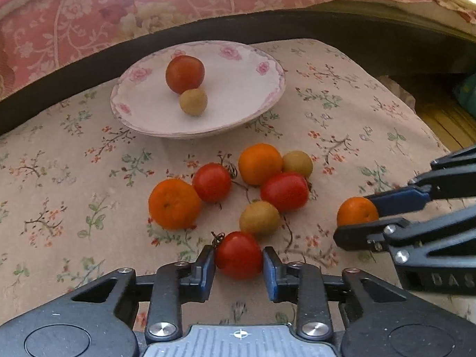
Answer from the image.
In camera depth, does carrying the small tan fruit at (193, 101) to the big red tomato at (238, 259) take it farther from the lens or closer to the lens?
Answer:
Closer
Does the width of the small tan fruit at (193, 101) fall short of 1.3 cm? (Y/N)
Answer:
N
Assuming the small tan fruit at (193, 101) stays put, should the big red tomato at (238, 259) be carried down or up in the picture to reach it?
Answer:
Up
